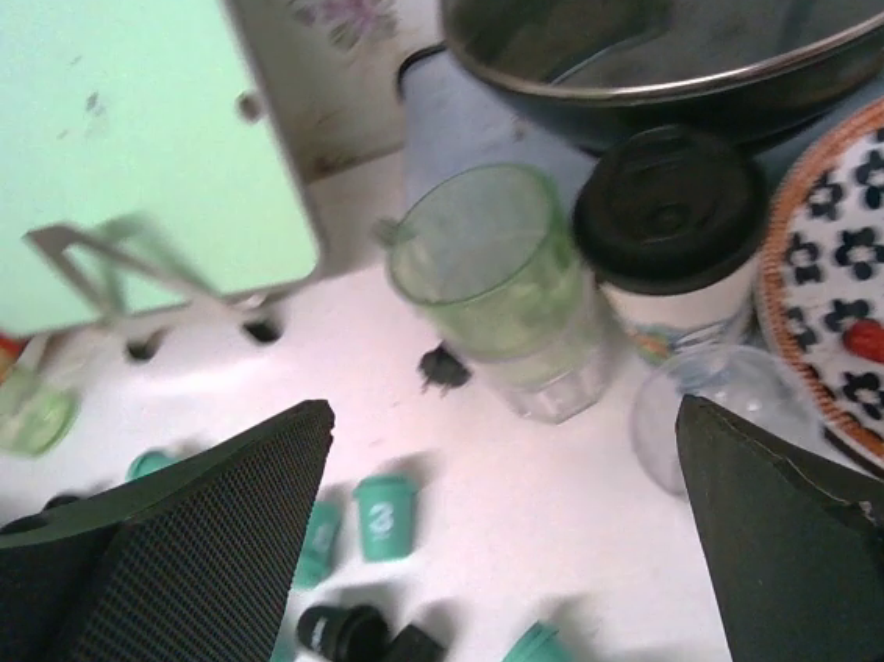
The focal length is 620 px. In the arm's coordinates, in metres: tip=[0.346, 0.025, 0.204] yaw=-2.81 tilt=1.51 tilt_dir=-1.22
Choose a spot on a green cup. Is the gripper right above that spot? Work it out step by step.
Green cup: pixel (492, 283)
Going straight down, the gripper lands at: (633, 600)
Gap right in the image ≈ -0.024 m
Gap up in the image ≈ 0.108 m
Image right, in the arm's axes = (cos(yaw), sin(yaw)) = (cos(-2.81), sin(-2.81)) = (-0.946, -0.326)
Image up, in the arm's axes = (-sin(yaw), cos(yaw)) = (0.326, -0.946)
Move = gap right * image right + gap up * image up = -0.024 * (-0.946, -0.326) + 0.108 * (0.326, -0.946) = (0.058, -0.094) m
Target = tip + move = (0.346, 0.025) + (0.058, -0.094) = (0.404, -0.069) m
Length of the move = sqrt(0.058^2 + (-0.094)^2) = 0.110 m
Lined up (within 0.02 m)? 0.110 >= 0.02, so no
